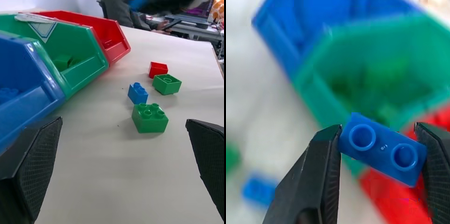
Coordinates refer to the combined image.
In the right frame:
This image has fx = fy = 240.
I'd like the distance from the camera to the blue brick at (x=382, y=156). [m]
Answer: 0.087 m.
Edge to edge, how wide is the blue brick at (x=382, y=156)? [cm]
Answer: 1.5 cm.
